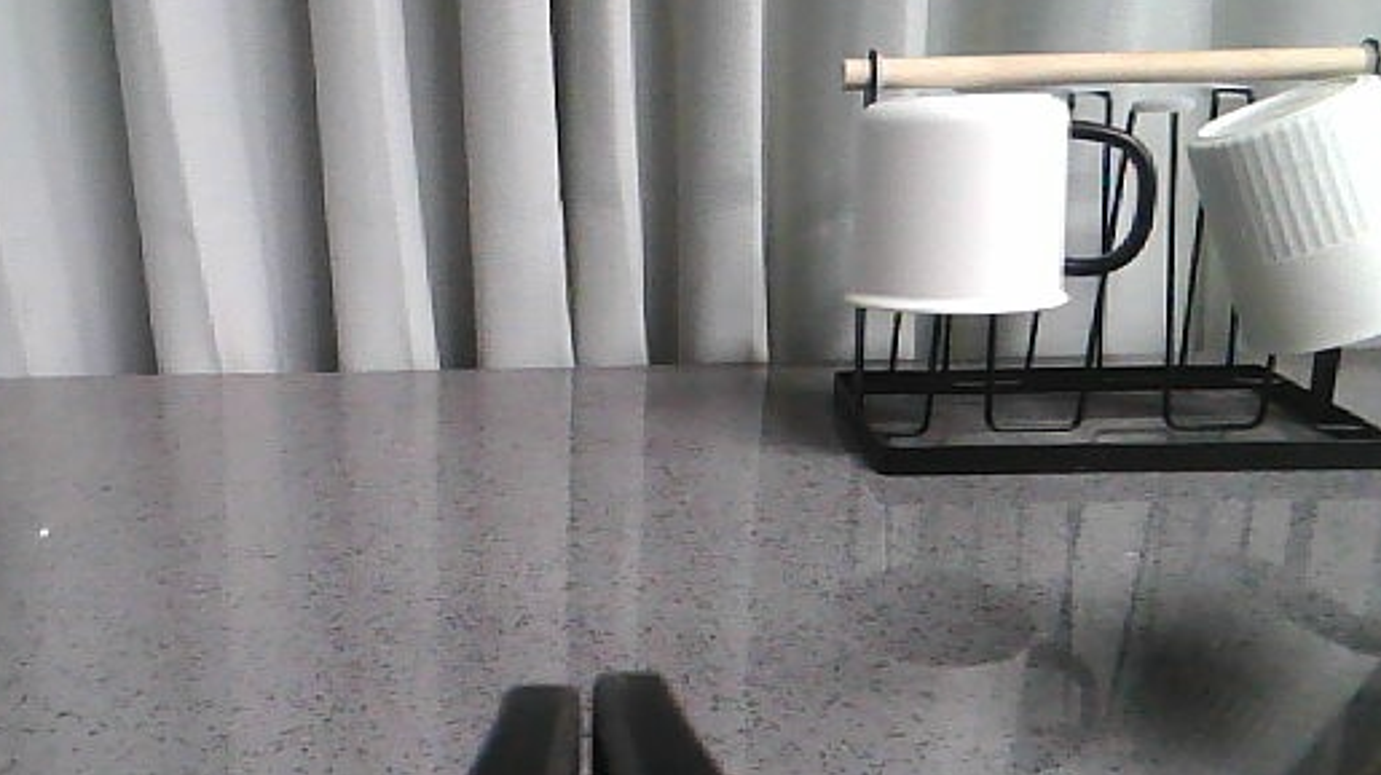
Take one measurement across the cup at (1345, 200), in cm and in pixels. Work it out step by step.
True size ≈ 10.4 cm
Opposite edges: (1319, 85), (1375, 333)
Size in the image = √((1375 − 1319)² + (333 − 85)²) = 254 px
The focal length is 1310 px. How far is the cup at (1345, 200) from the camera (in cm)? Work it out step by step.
Depth = focal length × true size / size in the image = 1310 × 10.4 / 254 = 53.6 cm
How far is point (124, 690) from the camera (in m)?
0.41
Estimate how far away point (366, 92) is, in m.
0.74
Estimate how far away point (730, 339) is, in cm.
79.6
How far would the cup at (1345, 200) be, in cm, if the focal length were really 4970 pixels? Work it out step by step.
Depth = focal length × true size / size in the image = 4970 × 10.4 / 254 = 203.5 cm
